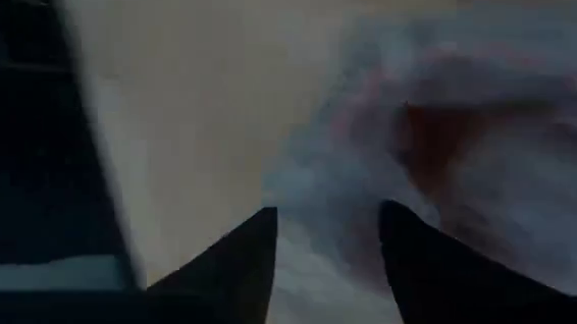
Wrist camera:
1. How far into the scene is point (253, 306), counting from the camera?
around 7.0 cm
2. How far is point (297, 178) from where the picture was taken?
around 21.7 cm
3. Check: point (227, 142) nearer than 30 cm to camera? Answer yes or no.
yes
